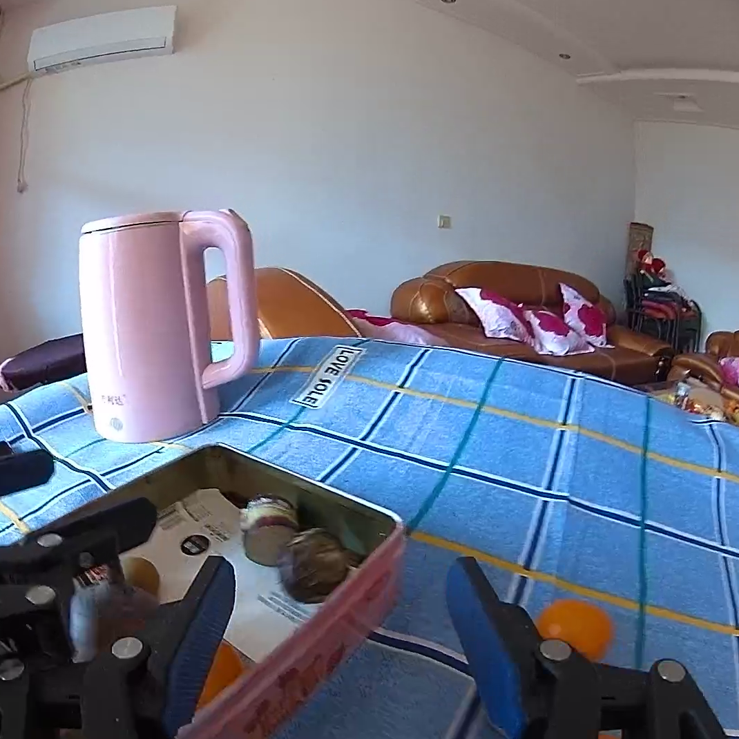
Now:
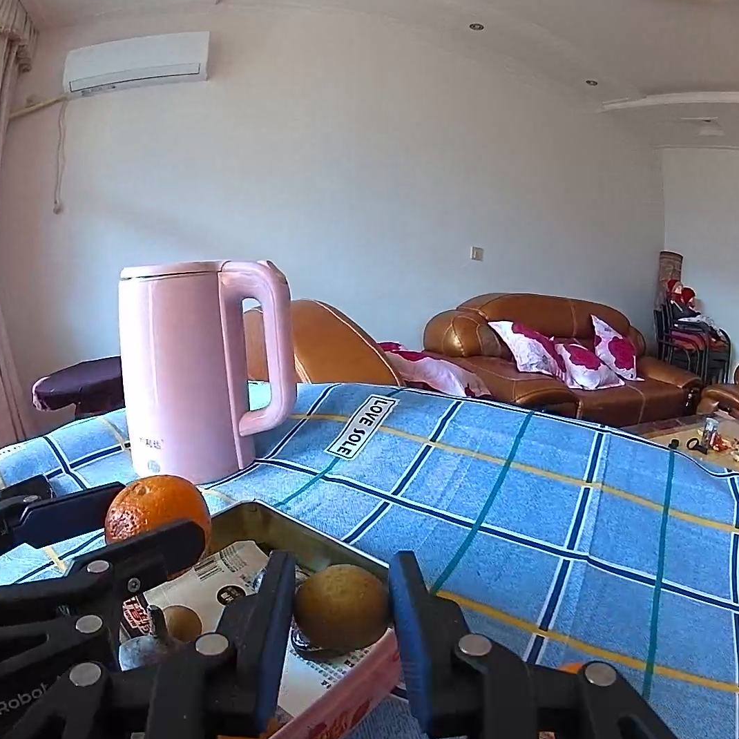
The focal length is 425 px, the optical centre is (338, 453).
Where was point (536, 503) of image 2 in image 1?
[512, 445]
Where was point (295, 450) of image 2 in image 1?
[260, 402]
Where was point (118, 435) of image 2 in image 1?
[80, 398]
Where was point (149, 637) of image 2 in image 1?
[106, 585]
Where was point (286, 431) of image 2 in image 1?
[251, 385]
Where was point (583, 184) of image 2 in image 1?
[553, 155]
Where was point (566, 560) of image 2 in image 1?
[545, 500]
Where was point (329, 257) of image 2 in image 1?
[294, 227]
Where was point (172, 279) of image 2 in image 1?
[132, 229]
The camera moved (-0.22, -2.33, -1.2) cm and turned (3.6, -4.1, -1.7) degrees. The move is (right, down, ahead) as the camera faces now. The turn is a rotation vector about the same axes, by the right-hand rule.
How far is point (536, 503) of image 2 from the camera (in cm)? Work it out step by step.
In image 1: (512, 445)
Lens distortion: too large to triangulate
Depth by eye ≈ 32.5 cm
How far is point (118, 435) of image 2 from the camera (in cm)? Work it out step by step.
In image 1: (80, 398)
Lens distortion: too large to triangulate
Depth by eye ≈ 46.9 cm
